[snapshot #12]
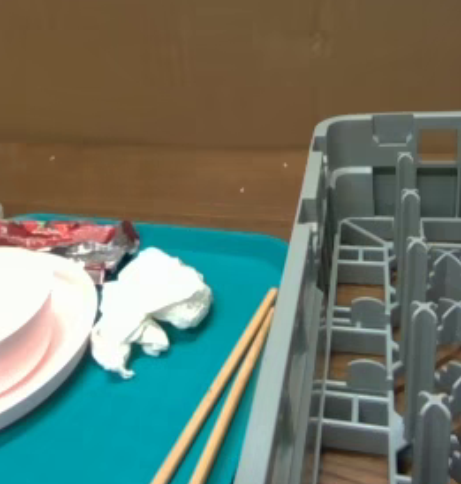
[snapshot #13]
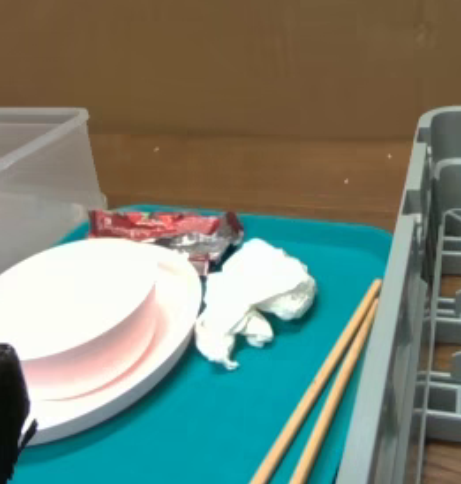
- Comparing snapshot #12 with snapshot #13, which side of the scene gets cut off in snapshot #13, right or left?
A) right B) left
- A) right
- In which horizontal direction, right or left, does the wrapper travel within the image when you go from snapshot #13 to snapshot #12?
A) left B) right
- A) left
